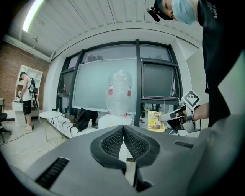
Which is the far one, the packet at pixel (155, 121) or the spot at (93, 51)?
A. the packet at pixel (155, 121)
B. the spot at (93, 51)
B
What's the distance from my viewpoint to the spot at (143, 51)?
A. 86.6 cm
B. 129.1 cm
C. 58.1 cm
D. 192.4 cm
B
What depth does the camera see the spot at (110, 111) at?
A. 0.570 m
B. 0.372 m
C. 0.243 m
A
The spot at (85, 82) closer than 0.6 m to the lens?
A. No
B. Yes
A
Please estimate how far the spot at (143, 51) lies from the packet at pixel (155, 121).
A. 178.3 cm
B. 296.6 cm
A
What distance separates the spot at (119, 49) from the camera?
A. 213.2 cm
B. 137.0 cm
B
